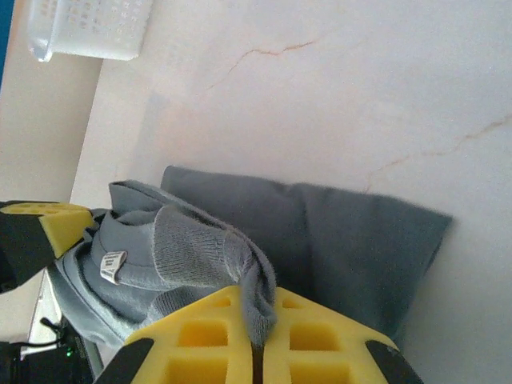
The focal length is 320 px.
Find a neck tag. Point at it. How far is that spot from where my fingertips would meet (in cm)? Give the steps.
Where the fingertips would meet: pixel (258, 304), depth ≈ 9.4 cm
Neck tag: pixel (114, 266), depth ≈ 17.6 cm
Ahead = object depth - fingertip depth = 17.6 - 9.4 = 8.2 cm
Right of the fingertips ≈ -8.0 cm
Down from the fingertips ≈ 0.8 cm
Straight-line distance = √(ahead² + right² + down²) = √(8.2² + (-8.0)² + 0.8²) = 11.5 cm
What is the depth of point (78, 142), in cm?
63.0
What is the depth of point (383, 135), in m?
0.17
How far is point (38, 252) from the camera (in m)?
0.24
